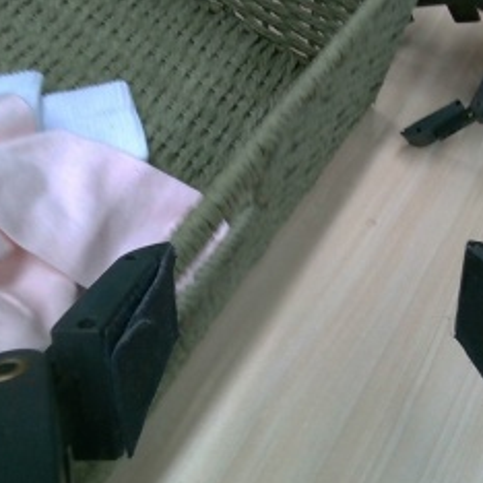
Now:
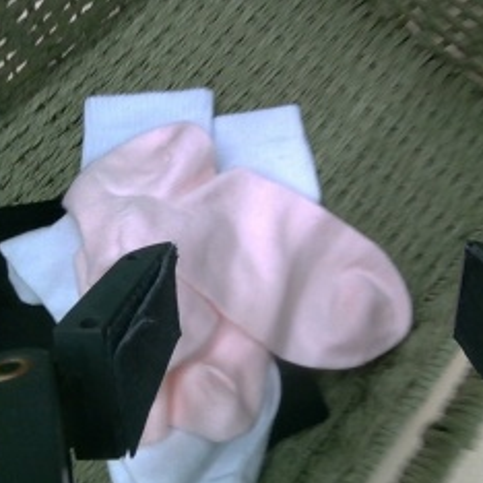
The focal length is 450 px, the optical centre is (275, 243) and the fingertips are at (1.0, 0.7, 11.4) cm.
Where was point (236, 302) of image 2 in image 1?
[34, 234]
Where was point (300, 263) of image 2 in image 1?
[120, 210]
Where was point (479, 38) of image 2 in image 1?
[285, 13]
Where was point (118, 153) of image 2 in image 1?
out of view
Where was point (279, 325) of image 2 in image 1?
[88, 261]
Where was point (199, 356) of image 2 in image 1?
out of view
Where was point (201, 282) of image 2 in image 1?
out of view
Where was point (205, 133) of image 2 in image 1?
[26, 103]
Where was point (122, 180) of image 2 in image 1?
out of view
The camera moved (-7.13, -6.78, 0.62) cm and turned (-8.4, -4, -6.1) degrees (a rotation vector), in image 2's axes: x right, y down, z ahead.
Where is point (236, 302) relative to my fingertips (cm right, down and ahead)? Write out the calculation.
Same point in image 1: (34, 234)
Lens distortion: small
Without the rotation = (34, 234) rotated by (8.4, 4, 6.1) degrees = (75, 145)
Parallax in x = 75 - 236 = -161 px
Pixels from centre = 75 - 275 = -200 px
Depth = (focal length * move right - pixels from centre * move ahead) / parallax = (450 * (-7.13) - (-200) * 0.62) / (-161) = (-3208.5 - (-124)) / (-161) = -3084.5 / (-161) = 19.2 cm
Right of the camera = (x - centre x) * depth / focal length = (236 - 275) * 19.2 / 450 = -1.7 cm
Down from the camera = (y - centre y) * depth / focal length = (302 - 243) * 19.2 / 450 = 2.5 cm
Offset = (right, down, depth) - fingertips = (-1.7, 2.5, 19.2) - (1.0, 0.7, 11.4) = (-2.7, 1.8, 7.8) cm
If I closed now, would that point be between the fingertips? no
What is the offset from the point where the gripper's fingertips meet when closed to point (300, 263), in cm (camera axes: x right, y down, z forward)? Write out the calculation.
Same point in image 1: (120, 210)
Lens distortion: small
Without the rotation = (120, 210) rotated by (8.4, 4, 6.1) degrees = (159, 129)
Parallax in x = 159 - 300 = -141 px
Pixels from centre = 159 - 275 = -116 px
Depth = (focal length * move right - pixels from centre * move ahead) / parallax = (450 * (-7.13) - (-116) * 0.62) / (-141) = (-3208.5 - (-71.92)) / (-141) = -3136.58 / (-141) = 22.2 cm
Right of the camera = (x - centre x) * depth / focal length = (300 - 275) * 22.2 / 450 = 1.2 cm
Down from the camera = (y - centre y) * depth / focal length = (263 - 243) * 22.2 / 450 = 1.0 cm
Offset = (right, down, depth) - fingertips = (1.2, 1.0, 22.2) - (1.0, 0.7, 11.4) = (0.2, 0.3, 10.8) cm
If I closed now, would that point be between the fingertips? no
